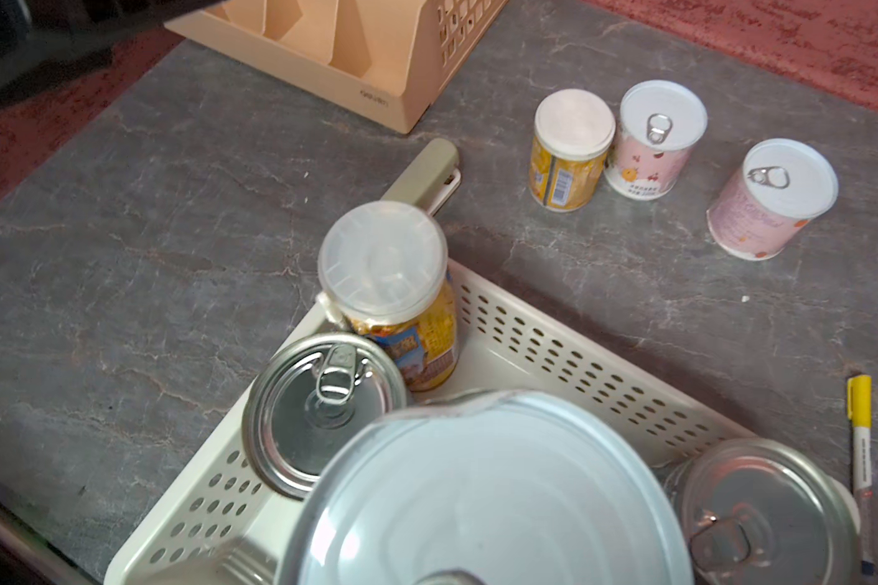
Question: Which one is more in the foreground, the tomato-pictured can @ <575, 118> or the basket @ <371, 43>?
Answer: The tomato-pictured can.

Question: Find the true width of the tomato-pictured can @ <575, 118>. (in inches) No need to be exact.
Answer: 2 inches.

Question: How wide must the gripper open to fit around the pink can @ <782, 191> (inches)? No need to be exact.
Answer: 3 inches.

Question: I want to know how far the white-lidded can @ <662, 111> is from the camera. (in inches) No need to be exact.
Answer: 15 inches.

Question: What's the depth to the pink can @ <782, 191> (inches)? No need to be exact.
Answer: 13 inches.

